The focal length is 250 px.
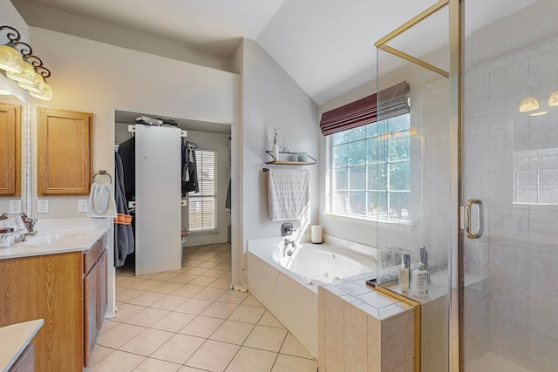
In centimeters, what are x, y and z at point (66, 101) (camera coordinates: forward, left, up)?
(230, 192, 77)

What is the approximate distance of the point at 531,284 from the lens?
1376 mm

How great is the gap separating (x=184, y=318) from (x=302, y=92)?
118 inches

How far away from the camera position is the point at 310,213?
3.54 metres

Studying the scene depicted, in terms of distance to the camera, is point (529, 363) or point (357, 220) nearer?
point (529, 363)

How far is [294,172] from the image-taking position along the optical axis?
10.8 feet

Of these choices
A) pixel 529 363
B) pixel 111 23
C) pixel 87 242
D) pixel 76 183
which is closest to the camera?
pixel 529 363

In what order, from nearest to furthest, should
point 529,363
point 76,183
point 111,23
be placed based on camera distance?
point 529,363
point 76,183
point 111,23

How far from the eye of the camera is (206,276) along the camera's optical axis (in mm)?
3416

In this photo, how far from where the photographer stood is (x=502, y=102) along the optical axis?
1492mm

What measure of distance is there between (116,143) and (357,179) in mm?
3760

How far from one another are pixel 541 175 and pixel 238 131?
2657mm

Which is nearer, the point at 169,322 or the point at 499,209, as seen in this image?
the point at 499,209

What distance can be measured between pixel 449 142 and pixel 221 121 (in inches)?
93.5

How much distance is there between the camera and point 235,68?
3.28 meters

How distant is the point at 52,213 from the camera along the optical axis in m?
2.25

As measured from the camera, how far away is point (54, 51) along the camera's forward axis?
227 cm

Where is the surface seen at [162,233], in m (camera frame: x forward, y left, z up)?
(3.49, 1.60, -0.66)

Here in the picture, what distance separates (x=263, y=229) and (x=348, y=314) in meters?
1.81

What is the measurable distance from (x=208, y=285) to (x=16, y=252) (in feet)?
6.42

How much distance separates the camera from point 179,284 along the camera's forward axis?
3.15 meters

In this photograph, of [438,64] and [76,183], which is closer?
[438,64]

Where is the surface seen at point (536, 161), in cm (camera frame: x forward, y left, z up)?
(134, -136, 13)
